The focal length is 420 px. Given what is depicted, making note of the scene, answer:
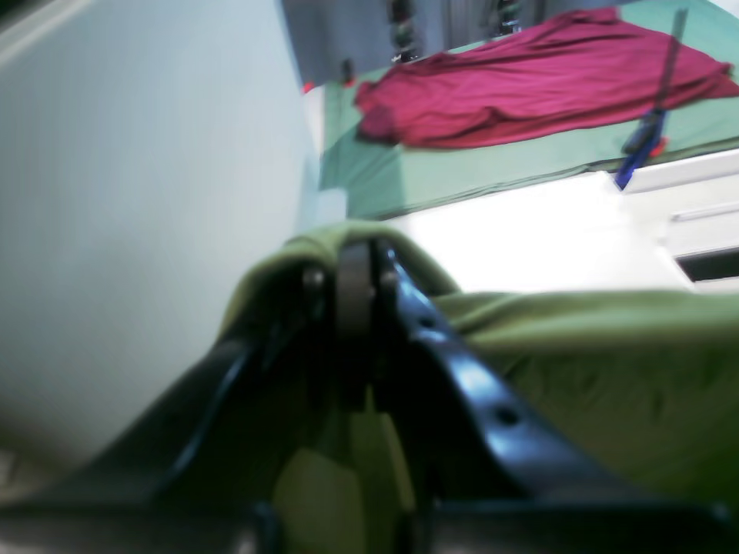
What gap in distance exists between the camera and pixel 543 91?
0.916 metres

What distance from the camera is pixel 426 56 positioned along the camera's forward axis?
3.947 feet

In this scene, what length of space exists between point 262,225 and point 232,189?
0.280 feet

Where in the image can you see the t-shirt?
(616, 369)

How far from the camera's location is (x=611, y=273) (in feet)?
1.916

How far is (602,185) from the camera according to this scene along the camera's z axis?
704mm

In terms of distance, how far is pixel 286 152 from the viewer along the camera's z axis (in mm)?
659

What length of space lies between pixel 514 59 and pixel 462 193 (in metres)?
0.520

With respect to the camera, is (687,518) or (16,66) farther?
(16,66)

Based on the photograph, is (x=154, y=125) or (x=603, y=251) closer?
(x=154, y=125)

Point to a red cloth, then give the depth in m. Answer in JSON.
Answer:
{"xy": [536, 78], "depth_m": 0.958}

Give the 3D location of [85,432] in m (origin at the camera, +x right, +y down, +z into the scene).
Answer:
(-0.148, 0.081, 0.208)

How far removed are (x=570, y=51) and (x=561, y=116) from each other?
0.975 feet

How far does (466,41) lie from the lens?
51.53 inches

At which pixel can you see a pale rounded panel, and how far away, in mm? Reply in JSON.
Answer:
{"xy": [76, 231], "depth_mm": 213}

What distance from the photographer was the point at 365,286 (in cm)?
10.0

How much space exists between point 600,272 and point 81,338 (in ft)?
1.971

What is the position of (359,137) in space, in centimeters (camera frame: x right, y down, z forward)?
(-2.6, -32.4, 97.5)

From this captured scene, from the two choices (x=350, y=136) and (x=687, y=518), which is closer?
(x=687, y=518)

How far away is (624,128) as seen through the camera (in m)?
0.779
